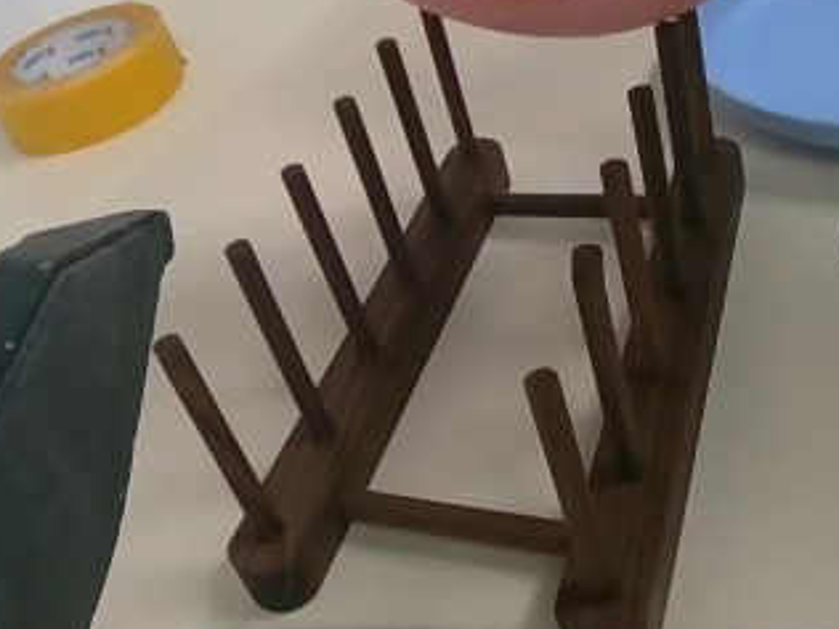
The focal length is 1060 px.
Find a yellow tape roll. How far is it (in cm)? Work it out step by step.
Position in the image: (91, 75)
Edge pixels: (0, 121), (169, 37)
Span in pixels = √((169 − 0)² + (121 − 37)²) = 189 px
Real span ≈ 10.1 cm
Distance = focal length × real span ÷ span in pixels = 1060 × 10.1 ÷ 189 = 56.6 cm
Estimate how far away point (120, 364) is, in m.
0.088
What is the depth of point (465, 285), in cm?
38.5
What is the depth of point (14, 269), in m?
0.079
